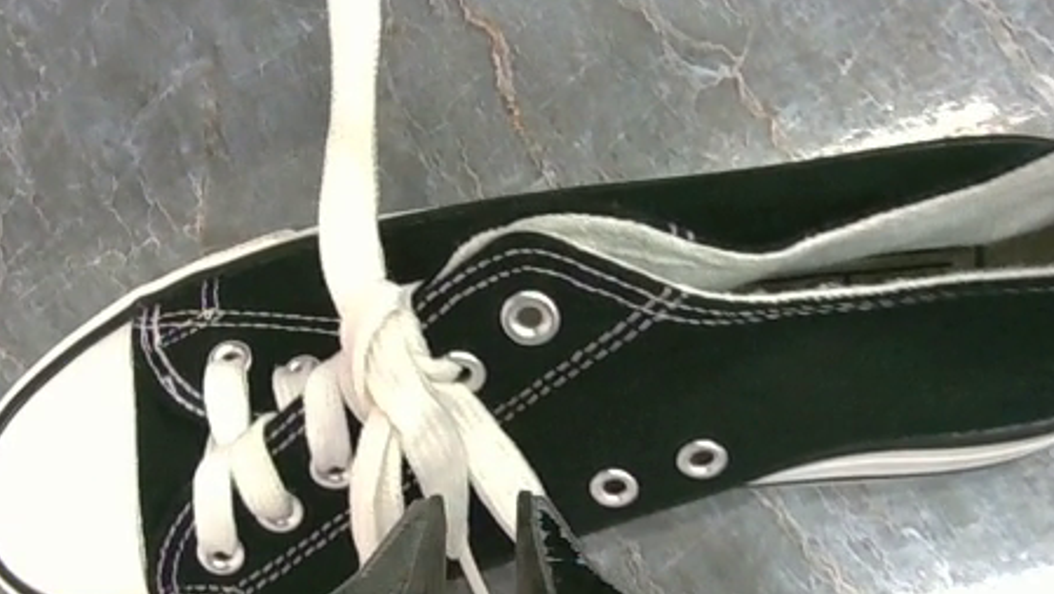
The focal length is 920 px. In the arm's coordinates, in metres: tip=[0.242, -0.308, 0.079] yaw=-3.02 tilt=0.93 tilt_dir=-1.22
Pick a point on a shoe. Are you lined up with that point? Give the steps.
Shoe: pixel (933, 306)
Spot straight below the gripper: (505, 511)
Offset right in the picture ≈ 0.071 m
Offset up in the picture ≈ 0.034 m
Picture right, in the arm's axes = (cos(yaw), sin(yaw)) = (cos(-3.02), sin(-3.02)) = (-0.993, -0.121)
Picture up, in the arm's axes = (-sin(yaw), cos(yaw)) = (0.121, -0.993)
Move = offset right × picture right + offset up × picture up = 0.071 × (-0.993, -0.121) + 0.034 × (0.121, -0.993) = (-0.066, -0.042) m
Goal = tip + move = (0.242, -0.308) + (-0.066, -0.042) = (0.176, -0.350) m
Length of the move = √((-0.066)² + (-0.042)²) = 0.078 m
Lined up (within 0.02 m)? 0.078 ≥ 0.02, so no
